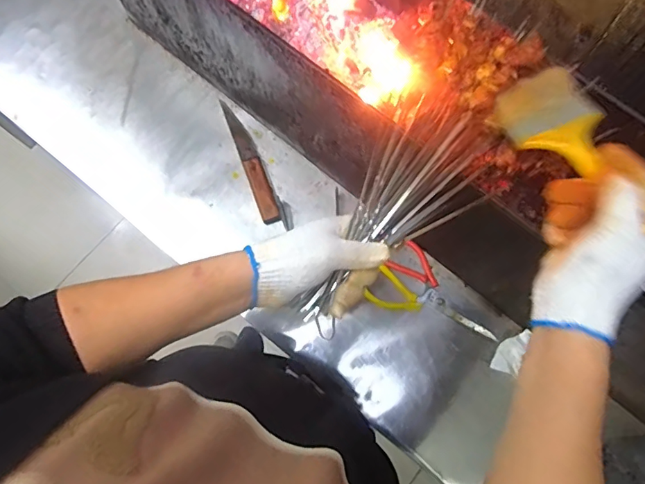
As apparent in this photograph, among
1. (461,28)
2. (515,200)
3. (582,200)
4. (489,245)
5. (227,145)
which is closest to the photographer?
(582,200)

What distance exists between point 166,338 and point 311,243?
0.158m

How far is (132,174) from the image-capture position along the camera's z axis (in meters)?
0.791

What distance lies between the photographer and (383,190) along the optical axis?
492 millimetres

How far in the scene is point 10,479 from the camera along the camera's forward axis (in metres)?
0.224

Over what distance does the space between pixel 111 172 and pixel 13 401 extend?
22.78 inches

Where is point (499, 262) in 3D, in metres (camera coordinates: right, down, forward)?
(0.261, 0.030, 0.715)

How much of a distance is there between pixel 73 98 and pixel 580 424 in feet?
2.781

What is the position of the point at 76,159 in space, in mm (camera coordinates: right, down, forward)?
(-404, -135, 795)

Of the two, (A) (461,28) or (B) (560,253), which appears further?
(A) (461,28)

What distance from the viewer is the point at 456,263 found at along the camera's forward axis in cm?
75.2

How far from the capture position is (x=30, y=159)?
1.833 m

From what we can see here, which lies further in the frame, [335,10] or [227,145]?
[227,145]

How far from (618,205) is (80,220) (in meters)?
2.051

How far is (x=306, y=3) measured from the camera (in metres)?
0.644

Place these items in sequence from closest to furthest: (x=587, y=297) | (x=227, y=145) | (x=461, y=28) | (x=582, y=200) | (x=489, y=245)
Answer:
1. (x=587, y=297)
2. (x=582, y=200)
3. (x=461, y=28)
4. (x=489, y=245)
5. (x=227, y=145)

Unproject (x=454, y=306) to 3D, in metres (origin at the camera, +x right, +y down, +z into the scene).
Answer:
(0.200, 0.097, 0.733)

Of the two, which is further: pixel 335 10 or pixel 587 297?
pixel 335 10

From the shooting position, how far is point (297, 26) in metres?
0.652

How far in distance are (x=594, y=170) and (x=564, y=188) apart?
0.026 metres

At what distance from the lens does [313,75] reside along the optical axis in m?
0.556

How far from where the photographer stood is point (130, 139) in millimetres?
806
